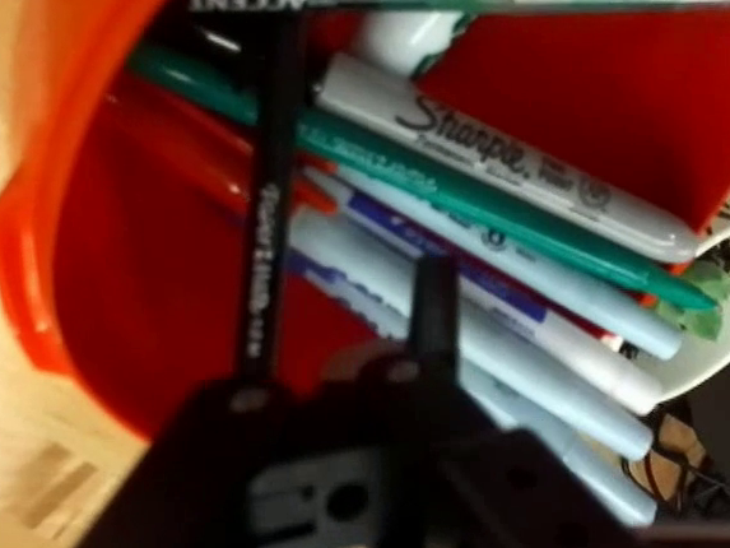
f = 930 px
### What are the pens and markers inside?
A red-orange container

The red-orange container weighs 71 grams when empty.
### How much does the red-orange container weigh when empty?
71 grams

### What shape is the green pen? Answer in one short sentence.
It is long and thin, narrowing to a point at one end.

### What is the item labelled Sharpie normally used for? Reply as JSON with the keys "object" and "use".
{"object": "Sharpie marker", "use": "writing or drawing permanent marks"}

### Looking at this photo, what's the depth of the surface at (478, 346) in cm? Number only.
16.6

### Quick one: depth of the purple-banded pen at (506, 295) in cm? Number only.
16.9

